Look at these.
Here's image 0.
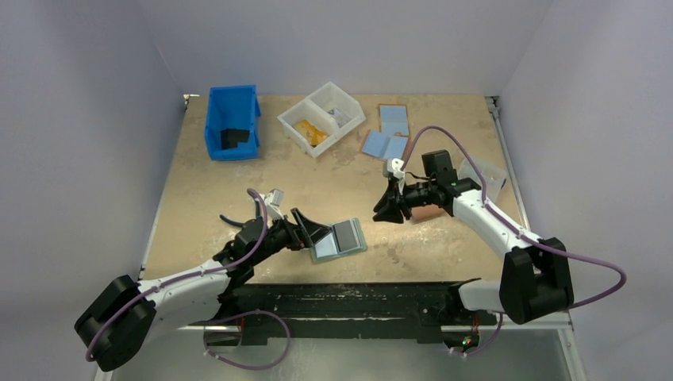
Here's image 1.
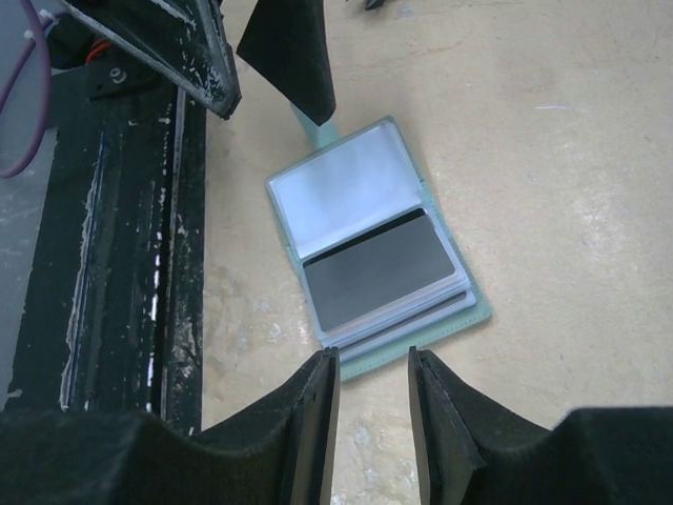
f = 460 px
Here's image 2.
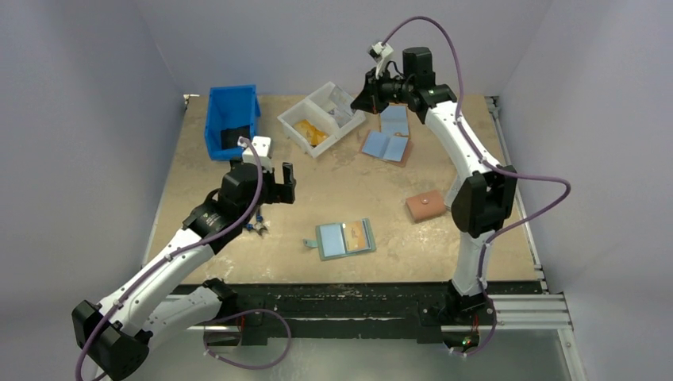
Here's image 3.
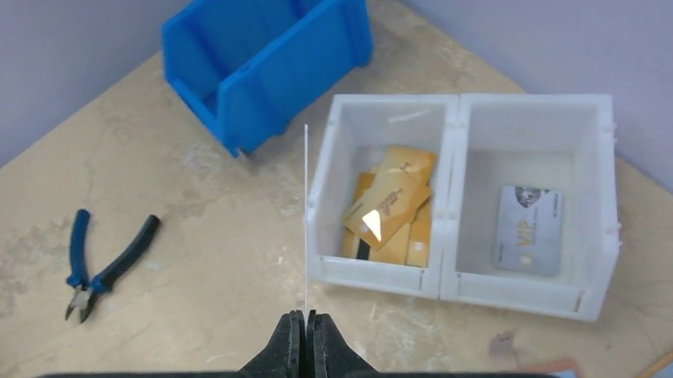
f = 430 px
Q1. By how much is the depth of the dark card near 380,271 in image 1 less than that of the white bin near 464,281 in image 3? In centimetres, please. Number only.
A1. 7.9

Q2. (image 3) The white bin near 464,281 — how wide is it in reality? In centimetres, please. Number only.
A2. 24.3

